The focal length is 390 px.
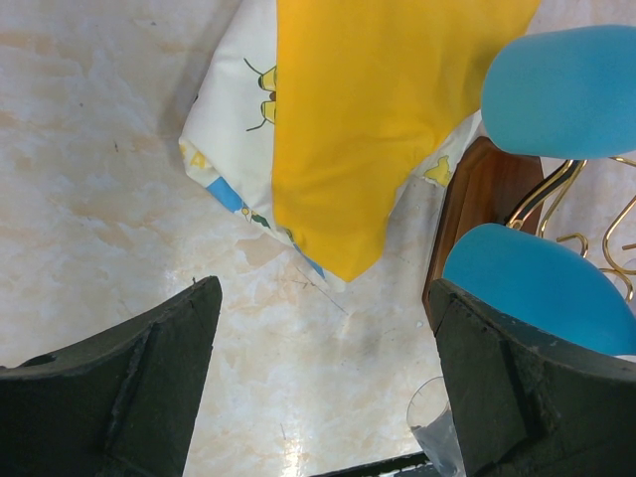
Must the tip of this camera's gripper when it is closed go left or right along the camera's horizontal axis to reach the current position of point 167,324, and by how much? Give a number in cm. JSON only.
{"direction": "left", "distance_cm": 4.2}

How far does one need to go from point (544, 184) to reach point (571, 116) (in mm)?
165

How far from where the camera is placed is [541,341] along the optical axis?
8.7 cm

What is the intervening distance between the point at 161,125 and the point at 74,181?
0.238 feet

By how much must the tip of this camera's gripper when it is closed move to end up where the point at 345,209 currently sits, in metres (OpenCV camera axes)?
(0.017, -0.043, 0.158)

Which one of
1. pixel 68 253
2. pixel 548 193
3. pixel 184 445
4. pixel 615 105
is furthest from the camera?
pixel 548 193

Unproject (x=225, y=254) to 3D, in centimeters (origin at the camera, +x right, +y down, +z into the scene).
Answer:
(-8.2, 1.3, 32.5)

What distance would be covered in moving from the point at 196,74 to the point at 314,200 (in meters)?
0.13

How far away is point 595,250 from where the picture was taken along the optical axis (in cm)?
52.4

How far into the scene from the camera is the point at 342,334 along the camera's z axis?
38.7 centimetres

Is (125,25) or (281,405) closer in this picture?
(125,25)

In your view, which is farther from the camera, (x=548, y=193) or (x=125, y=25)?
(x=548, y=193)

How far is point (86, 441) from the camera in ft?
0.23

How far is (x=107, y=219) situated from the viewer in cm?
28.6

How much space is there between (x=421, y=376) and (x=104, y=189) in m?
0.37

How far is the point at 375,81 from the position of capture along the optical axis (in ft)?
0.99

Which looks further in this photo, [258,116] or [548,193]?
[548,193]

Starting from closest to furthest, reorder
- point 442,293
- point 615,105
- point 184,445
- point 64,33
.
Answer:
1. point 184,445
2. point 442,293
3. point 615,105
4. point 64,33

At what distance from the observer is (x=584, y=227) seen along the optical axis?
19.87 inches

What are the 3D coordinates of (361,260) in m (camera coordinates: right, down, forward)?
(0.031, 0.018, 0.319)

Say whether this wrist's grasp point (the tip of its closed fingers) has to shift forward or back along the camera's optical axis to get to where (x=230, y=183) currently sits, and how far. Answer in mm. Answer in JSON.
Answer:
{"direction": "forward", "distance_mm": 138}

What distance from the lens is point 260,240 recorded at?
0.34m

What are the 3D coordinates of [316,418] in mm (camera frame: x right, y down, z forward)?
(-7, 183, 394)

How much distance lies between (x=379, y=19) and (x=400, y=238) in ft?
0.65

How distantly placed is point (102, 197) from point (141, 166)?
0.04 m

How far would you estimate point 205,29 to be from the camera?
0.940 ft

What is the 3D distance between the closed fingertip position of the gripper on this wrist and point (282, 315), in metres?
0.22
